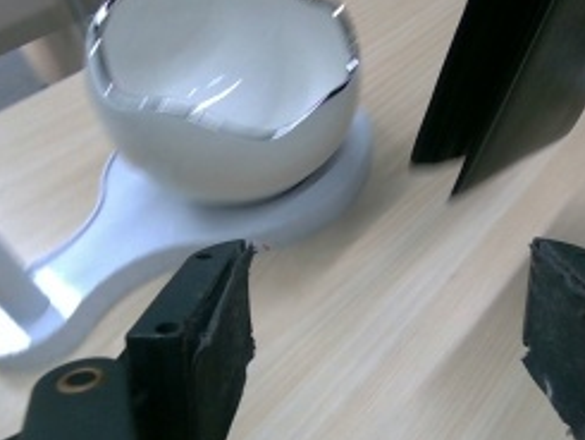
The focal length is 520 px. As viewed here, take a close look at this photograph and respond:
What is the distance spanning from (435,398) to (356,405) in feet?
0.106

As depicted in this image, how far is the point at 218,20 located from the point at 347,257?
0.499ft

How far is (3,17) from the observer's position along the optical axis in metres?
1.387

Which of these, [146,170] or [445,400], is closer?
[445,400]

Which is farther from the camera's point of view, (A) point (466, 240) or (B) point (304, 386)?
(A) point (466, 240)

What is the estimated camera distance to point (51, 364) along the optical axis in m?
0.259

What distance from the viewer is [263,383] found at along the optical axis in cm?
22.6

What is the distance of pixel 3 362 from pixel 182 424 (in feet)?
0.739

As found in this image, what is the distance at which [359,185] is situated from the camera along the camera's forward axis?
1.009 feet

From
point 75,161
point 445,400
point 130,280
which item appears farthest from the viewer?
point 75,161

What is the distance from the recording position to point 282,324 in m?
0.249

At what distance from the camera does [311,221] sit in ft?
0.944

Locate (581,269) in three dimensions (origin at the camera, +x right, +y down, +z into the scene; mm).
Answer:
(48, 8, 80)

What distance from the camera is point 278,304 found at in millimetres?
258

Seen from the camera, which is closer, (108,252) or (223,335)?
(223,335)

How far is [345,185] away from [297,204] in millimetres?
30

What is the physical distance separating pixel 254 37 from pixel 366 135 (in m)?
0.088

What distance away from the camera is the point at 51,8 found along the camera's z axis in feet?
4.571

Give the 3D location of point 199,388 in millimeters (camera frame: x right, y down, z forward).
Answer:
(-13, 24, 73)

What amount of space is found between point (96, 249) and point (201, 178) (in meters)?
0.082

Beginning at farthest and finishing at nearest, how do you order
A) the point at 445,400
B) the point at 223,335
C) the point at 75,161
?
the point at 75,161
the point at 445,400
the point at 223,335

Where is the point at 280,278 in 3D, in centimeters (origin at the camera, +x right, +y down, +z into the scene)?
(-0.5, 3.1, 27.1)

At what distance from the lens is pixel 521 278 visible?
0.239m
